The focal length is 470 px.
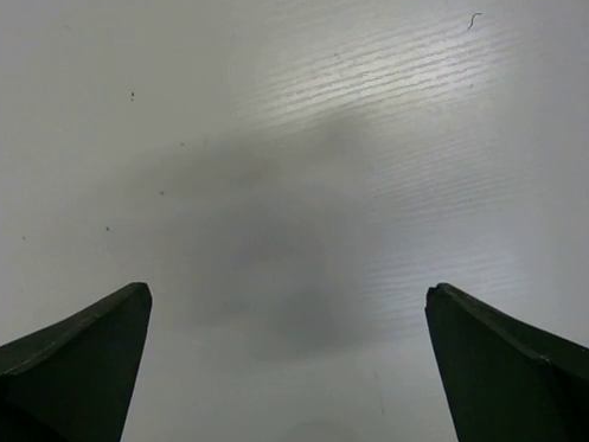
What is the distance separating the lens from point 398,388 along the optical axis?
0.968 feet

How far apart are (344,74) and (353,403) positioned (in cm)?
20.4

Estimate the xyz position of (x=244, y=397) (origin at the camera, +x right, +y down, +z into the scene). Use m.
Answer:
(-0.033, 0.116, 0.306)

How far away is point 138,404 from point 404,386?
0.178 meters

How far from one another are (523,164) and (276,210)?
0.142 m

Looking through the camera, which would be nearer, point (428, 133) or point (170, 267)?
point (428, 133)

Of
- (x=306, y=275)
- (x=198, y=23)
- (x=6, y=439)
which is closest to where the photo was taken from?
(x=6, y=439)

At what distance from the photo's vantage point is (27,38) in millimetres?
268

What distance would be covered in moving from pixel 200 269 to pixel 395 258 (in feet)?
0.389

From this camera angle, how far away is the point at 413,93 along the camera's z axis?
0.256 metres

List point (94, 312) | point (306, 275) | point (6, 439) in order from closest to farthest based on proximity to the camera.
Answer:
point (6, 439)
point (94, 312)
point (306, 275)

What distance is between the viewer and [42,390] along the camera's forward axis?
0.085 metres

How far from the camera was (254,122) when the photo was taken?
0.267 m

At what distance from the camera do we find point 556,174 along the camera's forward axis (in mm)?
258

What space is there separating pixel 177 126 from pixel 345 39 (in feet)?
0.351

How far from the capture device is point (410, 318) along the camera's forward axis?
284mm

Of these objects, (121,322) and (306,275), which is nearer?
(121,322)

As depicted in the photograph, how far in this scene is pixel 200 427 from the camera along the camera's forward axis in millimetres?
314

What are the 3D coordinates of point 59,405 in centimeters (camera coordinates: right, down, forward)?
(-4.6, 3.7, 9.1)

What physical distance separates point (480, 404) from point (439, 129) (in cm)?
18.3

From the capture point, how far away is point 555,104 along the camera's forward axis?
25.1 cm

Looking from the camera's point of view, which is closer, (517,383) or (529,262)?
(517,383)

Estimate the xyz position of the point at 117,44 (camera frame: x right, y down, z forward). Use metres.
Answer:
(-0.101, -0.101, 0.264)
